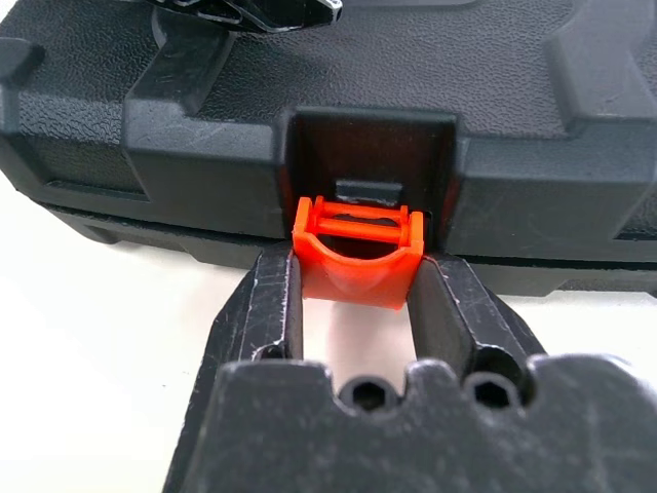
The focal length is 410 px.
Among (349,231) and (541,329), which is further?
(541,329)

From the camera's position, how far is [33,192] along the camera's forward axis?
0.369ft

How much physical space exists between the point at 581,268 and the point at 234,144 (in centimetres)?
9.0

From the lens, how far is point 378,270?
0.292ft

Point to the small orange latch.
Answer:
(357, 257)

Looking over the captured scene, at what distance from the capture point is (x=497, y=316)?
6.8cm

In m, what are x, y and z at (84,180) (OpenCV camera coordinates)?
(-0.062, -0.016, 0.106)

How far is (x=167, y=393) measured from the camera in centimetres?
12.4

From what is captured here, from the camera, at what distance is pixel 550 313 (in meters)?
0.13

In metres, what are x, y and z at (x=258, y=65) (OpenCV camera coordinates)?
(-0.015, -0.043, 0.098)

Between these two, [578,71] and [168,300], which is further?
[168,300]

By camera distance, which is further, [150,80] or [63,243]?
[63,243]

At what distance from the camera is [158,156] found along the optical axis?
8.7 cm

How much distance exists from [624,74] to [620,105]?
0.034 feet

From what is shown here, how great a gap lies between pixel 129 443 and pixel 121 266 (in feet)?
0.20

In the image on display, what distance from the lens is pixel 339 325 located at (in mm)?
130

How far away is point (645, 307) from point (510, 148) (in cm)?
9.1

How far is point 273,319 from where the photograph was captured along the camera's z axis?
0.214 ft
